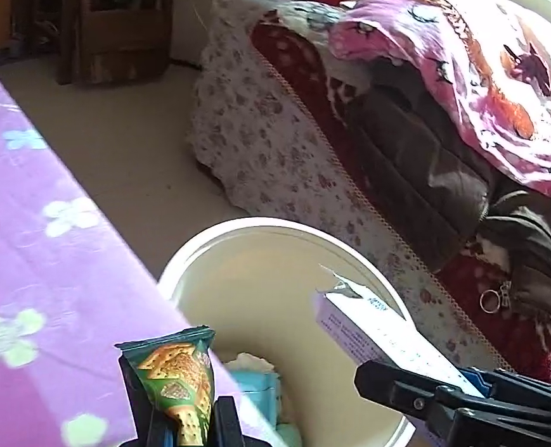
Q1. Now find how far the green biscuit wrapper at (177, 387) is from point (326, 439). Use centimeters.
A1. ~40.1 centimeters

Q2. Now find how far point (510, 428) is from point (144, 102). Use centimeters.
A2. ~135.0 centimeters

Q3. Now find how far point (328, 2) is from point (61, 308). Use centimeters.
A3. ~91.9 centimeters

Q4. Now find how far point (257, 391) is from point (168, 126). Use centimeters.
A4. ~93.8 centimeters

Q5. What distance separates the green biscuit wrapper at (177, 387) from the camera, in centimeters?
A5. ~10.0 centimeters

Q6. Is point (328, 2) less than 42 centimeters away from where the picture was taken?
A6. no

